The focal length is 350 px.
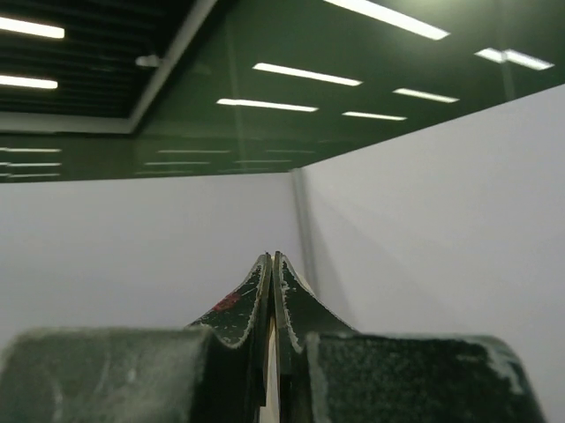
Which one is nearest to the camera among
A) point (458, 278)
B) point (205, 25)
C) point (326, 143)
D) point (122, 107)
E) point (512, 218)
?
point (512, 218)

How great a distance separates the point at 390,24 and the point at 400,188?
45.9cm

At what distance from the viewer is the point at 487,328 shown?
0.539 m

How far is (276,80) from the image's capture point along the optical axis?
130.4cm

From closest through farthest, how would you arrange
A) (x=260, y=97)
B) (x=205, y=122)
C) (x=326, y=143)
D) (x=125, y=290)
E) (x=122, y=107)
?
(x=125, y=290) < (x=326, y=143) < (x=260, y=97) < (x=205, y=122) < (x=122, y=107)

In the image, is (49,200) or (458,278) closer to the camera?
(458,278)

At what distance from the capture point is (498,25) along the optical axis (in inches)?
24.98

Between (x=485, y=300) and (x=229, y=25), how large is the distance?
1.454m

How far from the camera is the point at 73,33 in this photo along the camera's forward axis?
1.661 metres

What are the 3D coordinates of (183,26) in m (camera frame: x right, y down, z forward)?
(-0.489, -0.928, 1.691)

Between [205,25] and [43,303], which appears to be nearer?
[43,303]

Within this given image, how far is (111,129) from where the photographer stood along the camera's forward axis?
254.8 centimetres

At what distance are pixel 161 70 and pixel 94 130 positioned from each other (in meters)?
0.886

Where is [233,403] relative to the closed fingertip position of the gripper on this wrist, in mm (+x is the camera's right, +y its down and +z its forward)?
(-3, 5, -104)

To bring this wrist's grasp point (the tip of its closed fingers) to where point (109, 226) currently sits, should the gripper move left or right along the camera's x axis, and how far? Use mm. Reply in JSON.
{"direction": "left", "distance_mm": 392}

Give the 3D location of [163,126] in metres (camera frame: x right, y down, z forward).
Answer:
(-0.809, -0.603, 2.355)

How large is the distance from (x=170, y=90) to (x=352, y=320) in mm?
1878

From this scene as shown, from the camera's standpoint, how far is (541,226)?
0.459m

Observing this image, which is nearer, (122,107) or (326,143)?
(326,143)

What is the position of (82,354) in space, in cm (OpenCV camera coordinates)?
(-1.9, 1.3, 3.2)

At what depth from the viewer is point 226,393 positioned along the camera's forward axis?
0.039 meters

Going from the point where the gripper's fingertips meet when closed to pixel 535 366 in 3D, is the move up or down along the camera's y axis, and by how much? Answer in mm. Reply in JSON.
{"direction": "down", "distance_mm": 196}

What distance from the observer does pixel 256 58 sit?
137.9 centimetres

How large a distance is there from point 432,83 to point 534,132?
1.240 ft

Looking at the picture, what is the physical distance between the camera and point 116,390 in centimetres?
3.0

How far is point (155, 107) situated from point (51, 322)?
1.994 m

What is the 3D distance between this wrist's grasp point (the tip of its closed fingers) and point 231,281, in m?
0.813
